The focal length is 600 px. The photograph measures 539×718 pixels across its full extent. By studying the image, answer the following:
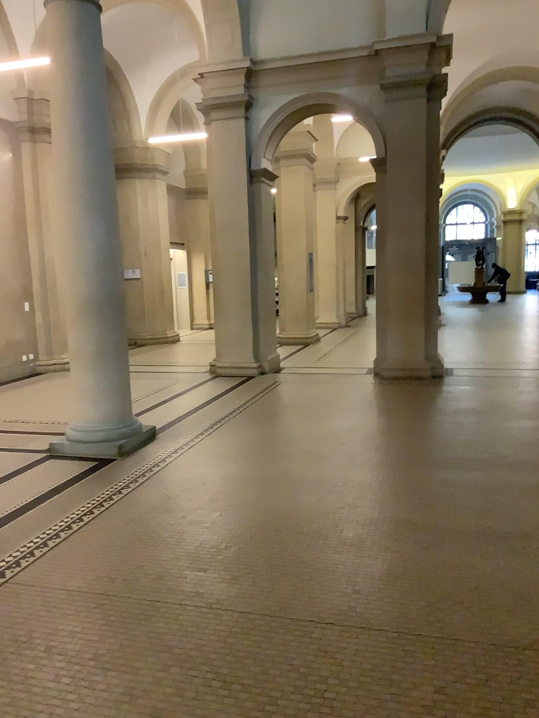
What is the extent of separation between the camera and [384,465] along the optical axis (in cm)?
469

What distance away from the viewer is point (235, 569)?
316cm

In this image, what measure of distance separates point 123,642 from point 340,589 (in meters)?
1.05

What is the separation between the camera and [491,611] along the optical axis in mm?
2693

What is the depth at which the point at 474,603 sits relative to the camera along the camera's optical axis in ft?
9.07

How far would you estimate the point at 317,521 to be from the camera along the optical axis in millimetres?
3740

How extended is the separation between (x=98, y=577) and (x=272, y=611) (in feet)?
3.20

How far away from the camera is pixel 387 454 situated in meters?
4.93

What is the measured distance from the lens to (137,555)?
3.35 m

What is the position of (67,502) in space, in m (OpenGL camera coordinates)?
(-1.41, -1.06, -4.18)

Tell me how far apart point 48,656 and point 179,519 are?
1411 mm

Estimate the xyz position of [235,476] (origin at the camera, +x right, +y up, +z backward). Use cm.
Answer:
(-25, -97, -458)

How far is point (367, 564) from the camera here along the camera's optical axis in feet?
10.4

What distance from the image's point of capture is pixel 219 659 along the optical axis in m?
2.43

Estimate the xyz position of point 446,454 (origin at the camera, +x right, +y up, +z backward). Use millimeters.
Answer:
(1448, -840, -4848)

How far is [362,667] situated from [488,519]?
5.47ft
